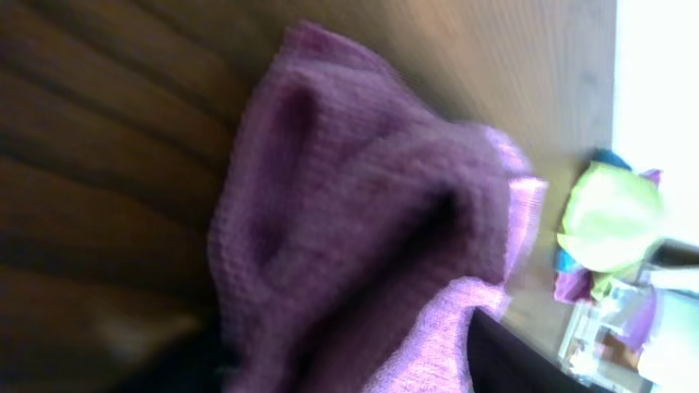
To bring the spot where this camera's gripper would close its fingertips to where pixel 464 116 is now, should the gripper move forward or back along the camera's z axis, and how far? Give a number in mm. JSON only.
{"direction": "forward", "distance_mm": 74}

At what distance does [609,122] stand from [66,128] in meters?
0.645

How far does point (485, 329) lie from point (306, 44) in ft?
0.264

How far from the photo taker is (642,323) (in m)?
1.479

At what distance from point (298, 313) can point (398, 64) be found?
0.087 metres

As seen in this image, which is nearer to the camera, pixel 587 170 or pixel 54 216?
pixel 54 216

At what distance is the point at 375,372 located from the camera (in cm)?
8.1

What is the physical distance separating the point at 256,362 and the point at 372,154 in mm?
55

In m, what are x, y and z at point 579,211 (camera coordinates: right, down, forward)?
(0.285, 0.018, 0.441)

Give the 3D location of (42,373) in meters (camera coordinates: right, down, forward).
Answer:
(-0.060, 0.034, 0.068)

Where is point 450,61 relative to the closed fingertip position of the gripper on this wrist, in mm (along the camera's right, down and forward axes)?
(42, -90, 51)

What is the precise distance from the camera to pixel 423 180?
0.079 m

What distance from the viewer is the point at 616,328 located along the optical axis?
1.125m

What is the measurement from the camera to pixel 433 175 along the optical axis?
79 millimetres

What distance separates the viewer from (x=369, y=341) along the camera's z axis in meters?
0.081

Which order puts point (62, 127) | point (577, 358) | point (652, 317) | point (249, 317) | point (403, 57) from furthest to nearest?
point (652, 317)
point (577, 358)
point (403, 57)
point (249, 317)
point (62, 127)

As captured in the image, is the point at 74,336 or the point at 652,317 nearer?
the point at 74,336

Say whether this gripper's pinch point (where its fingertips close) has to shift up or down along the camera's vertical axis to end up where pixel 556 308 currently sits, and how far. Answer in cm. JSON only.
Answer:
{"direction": "down", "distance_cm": 17.1}

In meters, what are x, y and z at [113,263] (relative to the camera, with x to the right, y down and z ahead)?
(-0.049, 0.014, 0.072)

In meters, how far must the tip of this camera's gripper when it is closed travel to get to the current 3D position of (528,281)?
0.359

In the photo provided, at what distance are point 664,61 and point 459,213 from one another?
0.533m

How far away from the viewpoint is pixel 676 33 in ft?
1.290

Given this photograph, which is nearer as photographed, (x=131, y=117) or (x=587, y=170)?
(x=131, y=117)

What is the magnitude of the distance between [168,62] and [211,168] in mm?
24

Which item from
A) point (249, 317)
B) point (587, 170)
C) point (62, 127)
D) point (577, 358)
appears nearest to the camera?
point (62, 127)

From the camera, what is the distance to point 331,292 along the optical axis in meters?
0.082

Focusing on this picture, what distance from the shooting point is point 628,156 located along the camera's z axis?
68.6cm
